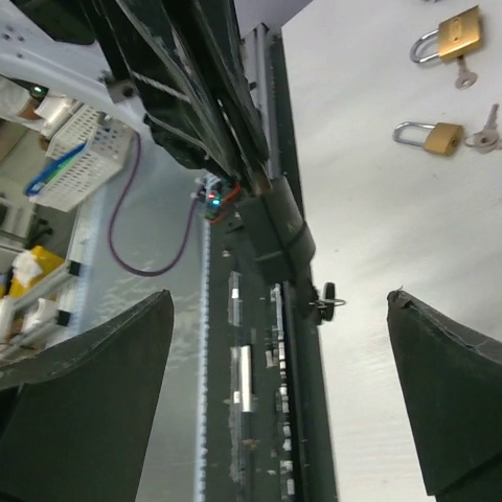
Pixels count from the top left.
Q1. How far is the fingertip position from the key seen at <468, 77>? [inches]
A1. 14 inches

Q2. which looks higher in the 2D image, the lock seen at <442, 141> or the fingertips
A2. the lock seen at <442, 141>

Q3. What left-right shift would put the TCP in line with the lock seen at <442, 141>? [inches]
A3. right: 6 inches

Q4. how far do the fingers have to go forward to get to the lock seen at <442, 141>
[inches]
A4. 9 inches

